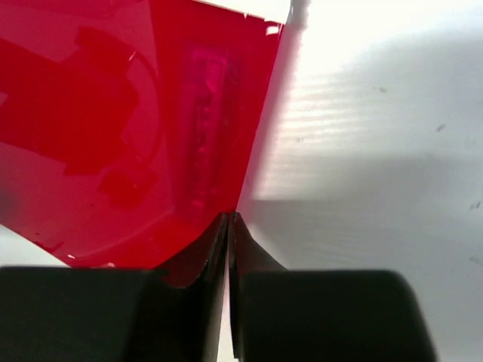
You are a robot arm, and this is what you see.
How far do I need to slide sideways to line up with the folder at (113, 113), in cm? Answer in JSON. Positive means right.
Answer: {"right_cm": -6.7}
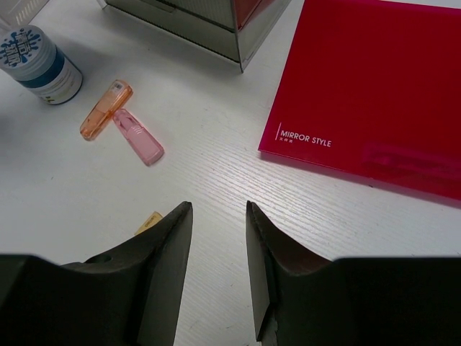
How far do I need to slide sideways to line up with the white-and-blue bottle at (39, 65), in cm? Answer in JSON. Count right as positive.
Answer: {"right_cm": -21.2}
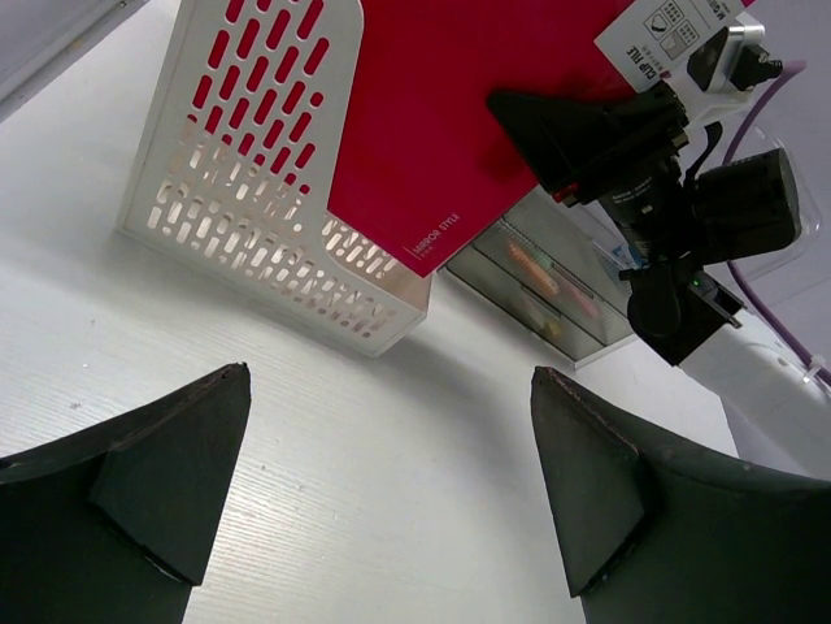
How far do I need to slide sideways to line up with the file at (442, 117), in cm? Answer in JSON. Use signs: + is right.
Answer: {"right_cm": 2.9}
